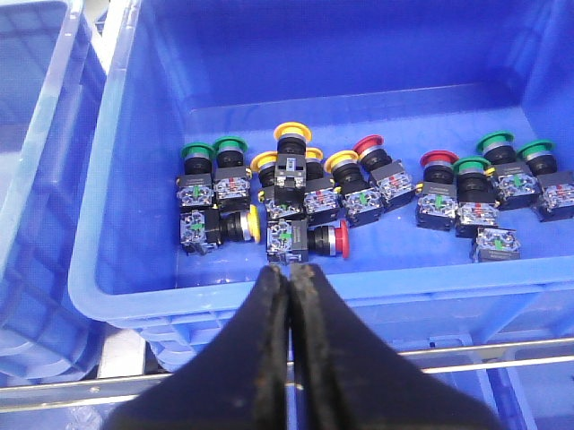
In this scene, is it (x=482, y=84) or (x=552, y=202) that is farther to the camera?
(x=482, y=84)

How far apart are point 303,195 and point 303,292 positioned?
314 mm

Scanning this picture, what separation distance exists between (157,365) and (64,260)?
11.8 cm

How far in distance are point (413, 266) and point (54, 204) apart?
0.31 metres

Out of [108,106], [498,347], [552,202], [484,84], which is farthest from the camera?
[484,84]

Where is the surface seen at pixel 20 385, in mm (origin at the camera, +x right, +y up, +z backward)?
(-219, -156, -362)

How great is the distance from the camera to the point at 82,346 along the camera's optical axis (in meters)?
0.36

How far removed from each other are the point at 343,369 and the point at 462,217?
1.235 feet

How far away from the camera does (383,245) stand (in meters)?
0.43

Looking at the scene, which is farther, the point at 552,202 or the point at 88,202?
the point at 552,202

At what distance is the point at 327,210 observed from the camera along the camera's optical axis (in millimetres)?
428

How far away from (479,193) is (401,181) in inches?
2.87

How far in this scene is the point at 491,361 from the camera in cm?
36.2

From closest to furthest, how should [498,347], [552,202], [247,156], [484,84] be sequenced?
1. [498,347]
2. [552,202]
3. [247,156]
4. [484,84]

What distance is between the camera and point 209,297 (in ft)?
0.81

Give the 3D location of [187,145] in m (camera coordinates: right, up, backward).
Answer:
(-0.106, 0.053, -0.466)

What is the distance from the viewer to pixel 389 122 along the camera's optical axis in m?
0.52

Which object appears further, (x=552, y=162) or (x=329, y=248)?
(x=552, y=162)

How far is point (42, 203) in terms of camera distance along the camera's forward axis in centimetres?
31.8

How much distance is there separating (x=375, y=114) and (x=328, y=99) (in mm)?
60

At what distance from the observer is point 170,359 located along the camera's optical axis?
35.0 cm

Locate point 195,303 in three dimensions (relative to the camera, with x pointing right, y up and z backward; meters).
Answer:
(-0.051, -0.060, -0.244)

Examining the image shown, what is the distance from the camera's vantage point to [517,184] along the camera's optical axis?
1.401 feet
